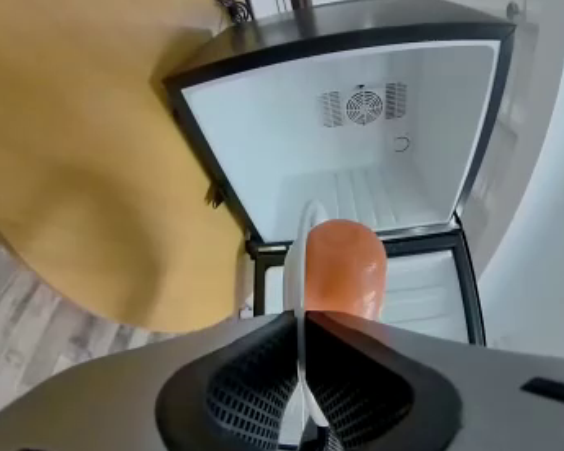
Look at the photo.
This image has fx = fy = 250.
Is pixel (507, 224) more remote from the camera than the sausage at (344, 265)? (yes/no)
yes
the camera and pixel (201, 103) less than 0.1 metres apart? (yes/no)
no
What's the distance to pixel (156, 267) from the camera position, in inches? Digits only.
11.5
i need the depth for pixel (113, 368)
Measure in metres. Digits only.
0.066
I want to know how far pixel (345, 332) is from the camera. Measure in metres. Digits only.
0.091
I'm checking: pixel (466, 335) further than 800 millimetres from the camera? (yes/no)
no
